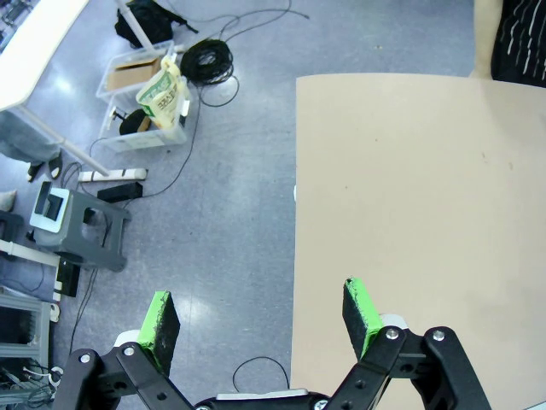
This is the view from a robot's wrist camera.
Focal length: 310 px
I need to know which of the spot at (62, 75) and the grey stool seen at (81, 225) is farther from the camera.
A: the grey stool seen at (81, 225)
B: the spot at (62, 75)
B
The spot at (85, 149) closer than 240 cm to the lens?
A: Yes
B: No
A
Is the spot at (455, 200) at a shallower depth than the spot at (182, 145)?
A: No
B: Yes
B
